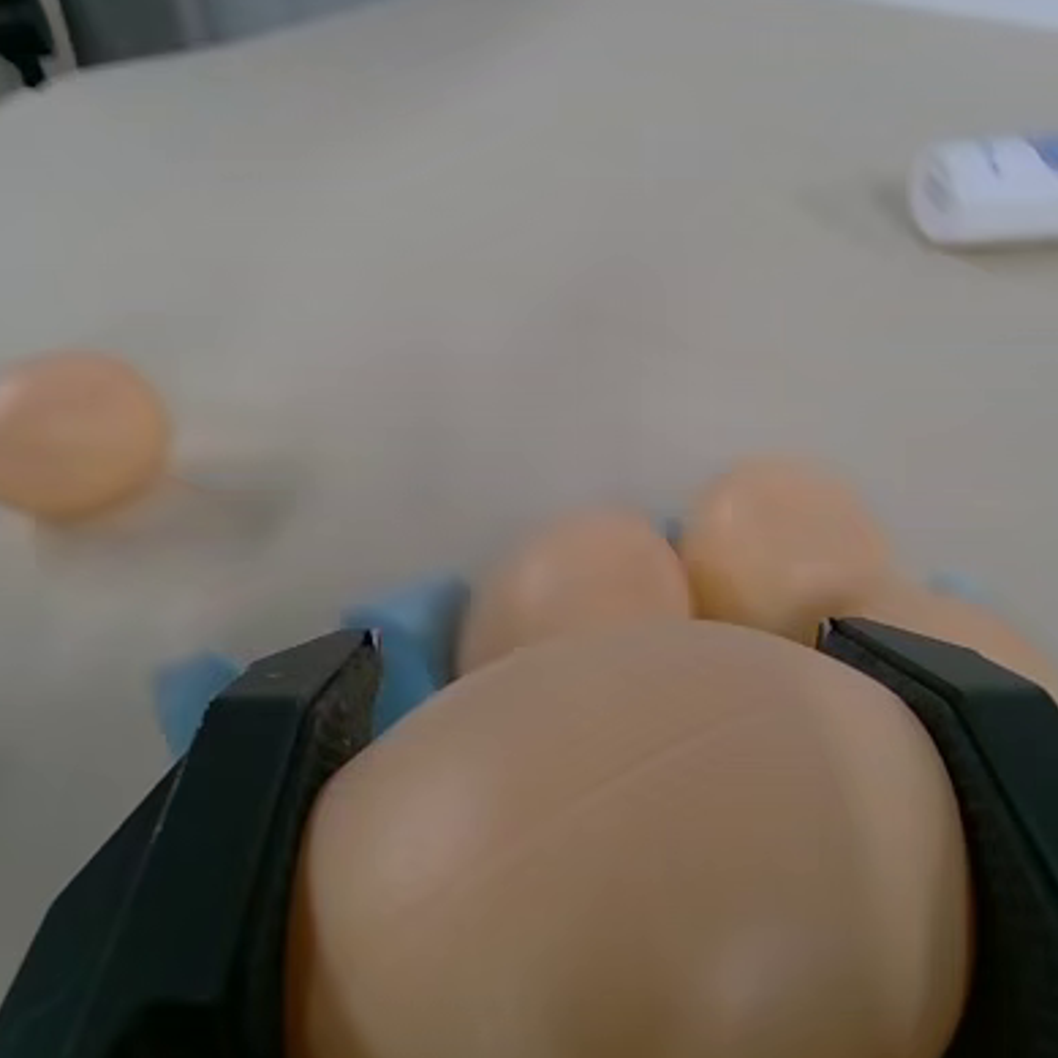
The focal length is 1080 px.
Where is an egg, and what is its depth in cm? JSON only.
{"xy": [626, 945], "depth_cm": 6.0}
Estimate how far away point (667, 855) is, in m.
0.062
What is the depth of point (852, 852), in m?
0.064
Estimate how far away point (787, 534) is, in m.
0.213
